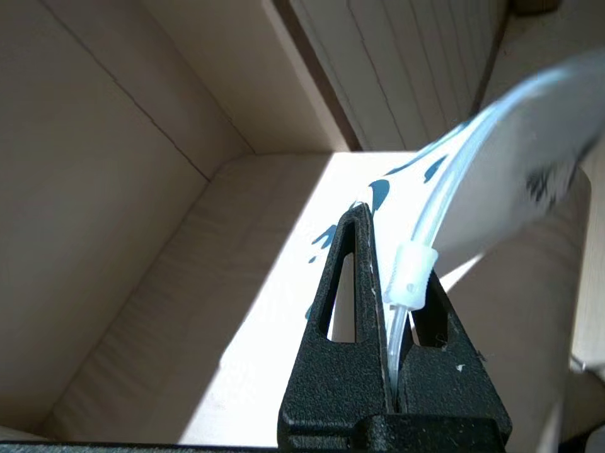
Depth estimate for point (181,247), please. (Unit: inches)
About 16.3 inches.

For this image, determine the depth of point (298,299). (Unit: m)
About 0.306 metres.

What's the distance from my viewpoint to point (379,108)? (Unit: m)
About 0.856 metres.

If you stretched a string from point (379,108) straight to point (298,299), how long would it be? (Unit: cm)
About 65.0 centimetres.

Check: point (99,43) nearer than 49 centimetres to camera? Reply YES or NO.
YES.

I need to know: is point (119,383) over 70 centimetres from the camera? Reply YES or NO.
NO.

